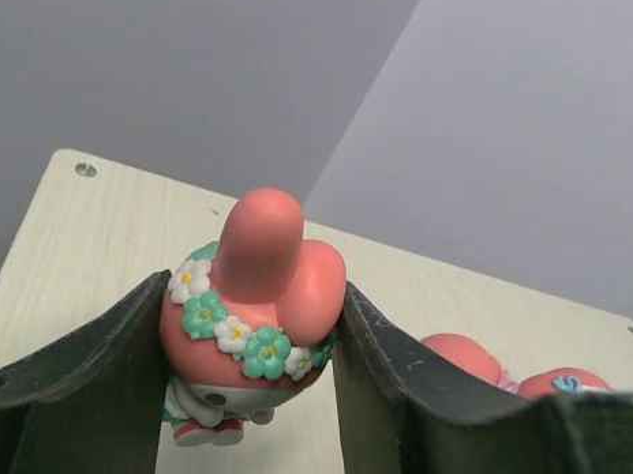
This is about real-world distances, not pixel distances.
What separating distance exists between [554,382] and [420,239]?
1.725 feet

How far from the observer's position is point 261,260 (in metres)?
0.106

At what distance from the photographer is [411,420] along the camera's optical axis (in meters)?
0.066

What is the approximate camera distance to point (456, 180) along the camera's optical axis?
0.730m

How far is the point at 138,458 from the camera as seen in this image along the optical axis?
0.346 ft

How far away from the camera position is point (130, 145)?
1.610ft

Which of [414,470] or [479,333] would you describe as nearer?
[414,470]

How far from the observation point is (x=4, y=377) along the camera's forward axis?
75 mm

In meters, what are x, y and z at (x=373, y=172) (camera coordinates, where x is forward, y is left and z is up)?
(0.791, -0.082, 0.095)

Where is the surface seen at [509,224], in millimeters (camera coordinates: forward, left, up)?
(707, -248, 17)

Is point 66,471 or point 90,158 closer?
point 66,471

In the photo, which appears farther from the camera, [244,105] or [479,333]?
[244,105]

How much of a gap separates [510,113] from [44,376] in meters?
0.683

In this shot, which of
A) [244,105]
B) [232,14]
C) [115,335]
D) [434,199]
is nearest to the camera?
[115,335]

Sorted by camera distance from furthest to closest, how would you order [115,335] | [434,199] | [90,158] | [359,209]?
[359,209] → [434,199] → [90,158] → [115,335]

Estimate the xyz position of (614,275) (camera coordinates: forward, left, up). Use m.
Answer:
(0.658, -0.353, -0.046)

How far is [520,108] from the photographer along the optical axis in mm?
668

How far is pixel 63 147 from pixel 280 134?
11.91 inches

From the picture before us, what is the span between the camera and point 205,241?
29.6cm

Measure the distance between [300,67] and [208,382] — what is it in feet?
1.806

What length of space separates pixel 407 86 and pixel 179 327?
0.677m

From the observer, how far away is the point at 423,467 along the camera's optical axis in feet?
0.201

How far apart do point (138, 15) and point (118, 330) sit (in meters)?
0.370
